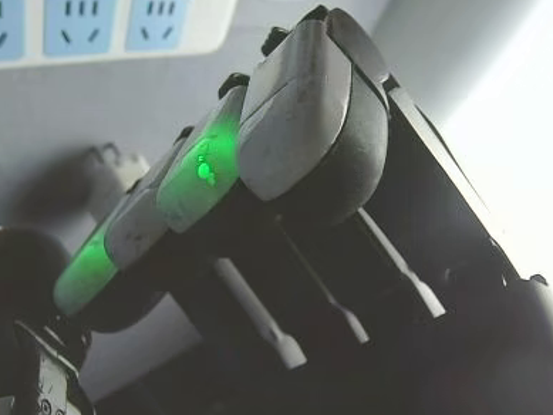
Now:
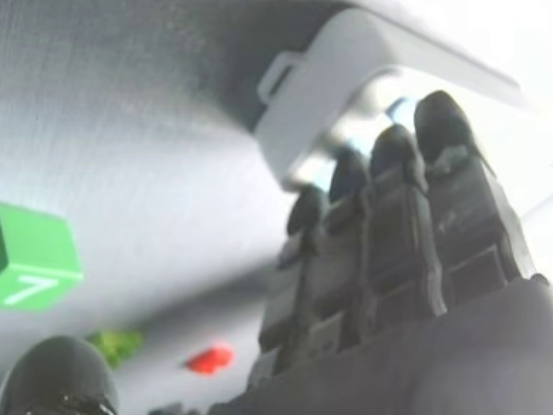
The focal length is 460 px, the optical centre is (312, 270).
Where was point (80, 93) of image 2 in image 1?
out of view
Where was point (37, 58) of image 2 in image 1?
out of view
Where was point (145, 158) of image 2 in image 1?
out of view
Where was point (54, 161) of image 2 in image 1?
out of view
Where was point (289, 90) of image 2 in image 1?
out of view
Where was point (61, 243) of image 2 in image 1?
out of view
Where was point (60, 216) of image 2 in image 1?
out of view
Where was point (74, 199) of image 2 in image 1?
out of view
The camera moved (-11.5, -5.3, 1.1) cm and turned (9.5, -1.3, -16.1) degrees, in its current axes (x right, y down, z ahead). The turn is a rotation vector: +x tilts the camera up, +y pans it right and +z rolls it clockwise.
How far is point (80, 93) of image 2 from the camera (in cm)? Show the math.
In image 1: out of view, so can't triangulate
Depth by eye: about 14.1 cm
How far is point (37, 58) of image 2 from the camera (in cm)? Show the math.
In image 1: out of view, so can't triangulate
Depth by eye: about 12.7 cm
